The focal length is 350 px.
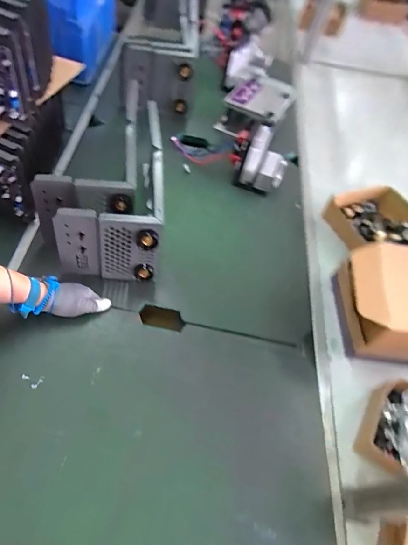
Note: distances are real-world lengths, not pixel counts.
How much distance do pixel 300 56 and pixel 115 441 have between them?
177.2 cm

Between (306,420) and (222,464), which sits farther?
(306,420)

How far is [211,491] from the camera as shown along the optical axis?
1.497 ft

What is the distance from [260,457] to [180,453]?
0.12 m

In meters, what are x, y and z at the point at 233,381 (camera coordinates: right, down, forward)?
(0.049, 0.191, 0.584)

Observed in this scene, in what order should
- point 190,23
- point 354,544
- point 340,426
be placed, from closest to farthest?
1. point 354,544
2. point 340,426
3. point 190,23

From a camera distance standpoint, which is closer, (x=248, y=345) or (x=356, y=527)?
(x=356, y=527)

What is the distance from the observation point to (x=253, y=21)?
1636 millimetres

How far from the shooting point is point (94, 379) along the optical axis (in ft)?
1.74

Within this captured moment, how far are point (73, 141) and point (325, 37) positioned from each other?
3.884 ft

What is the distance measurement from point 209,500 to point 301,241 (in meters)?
0.65

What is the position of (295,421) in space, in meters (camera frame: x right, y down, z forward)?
(0.150, 0.252, 0.571)

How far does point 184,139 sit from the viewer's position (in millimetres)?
1116

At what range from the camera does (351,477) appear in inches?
21.24

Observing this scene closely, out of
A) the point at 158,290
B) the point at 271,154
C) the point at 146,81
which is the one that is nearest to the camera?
the point at 158,290

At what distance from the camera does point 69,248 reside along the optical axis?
65.1 cm

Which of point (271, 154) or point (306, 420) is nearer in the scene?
point (306, 420)

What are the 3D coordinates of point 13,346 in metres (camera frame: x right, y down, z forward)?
(-0.314, 0.124, 0.524)

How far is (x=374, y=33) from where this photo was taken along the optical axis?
69.05 inches

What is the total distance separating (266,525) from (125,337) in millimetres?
366

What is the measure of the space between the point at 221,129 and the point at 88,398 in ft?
3.07

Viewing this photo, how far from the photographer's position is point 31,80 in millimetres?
754

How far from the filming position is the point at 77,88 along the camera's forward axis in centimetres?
122.5
